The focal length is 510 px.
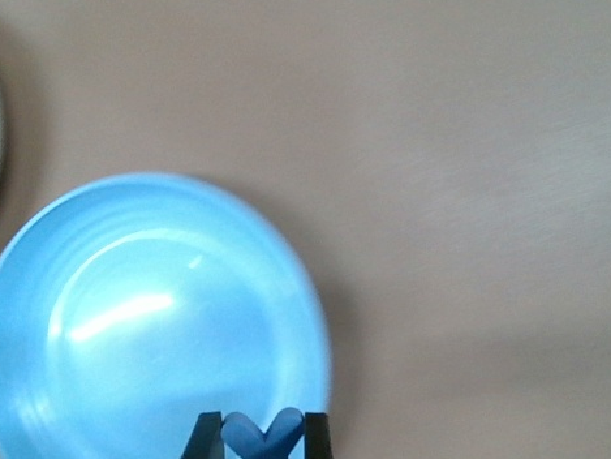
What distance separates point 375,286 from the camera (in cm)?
26.4

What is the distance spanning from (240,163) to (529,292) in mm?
165

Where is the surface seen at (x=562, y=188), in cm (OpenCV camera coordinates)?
(12.7, -2.0, 25.2)

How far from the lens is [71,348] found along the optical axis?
0.282 metres

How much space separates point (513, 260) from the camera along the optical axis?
25.4 centimetres

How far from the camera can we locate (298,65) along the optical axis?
0.910ft

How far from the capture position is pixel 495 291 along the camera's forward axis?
0.254 m

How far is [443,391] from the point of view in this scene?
0.838ft

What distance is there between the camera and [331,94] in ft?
0.898

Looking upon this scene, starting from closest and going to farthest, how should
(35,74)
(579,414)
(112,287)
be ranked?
(579,414) < (112,287) < (35,74)

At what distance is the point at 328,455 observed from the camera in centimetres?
12.9

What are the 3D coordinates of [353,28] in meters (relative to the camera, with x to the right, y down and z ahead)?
(0.026, -0.107, 0.274)

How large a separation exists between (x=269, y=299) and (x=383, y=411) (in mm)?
84

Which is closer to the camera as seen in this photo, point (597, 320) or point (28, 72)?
point (597, 320)

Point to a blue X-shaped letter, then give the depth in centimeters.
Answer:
(262,457), 13.7 centimeters

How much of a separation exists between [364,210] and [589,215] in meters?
0.110

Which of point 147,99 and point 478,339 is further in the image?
point 147,99
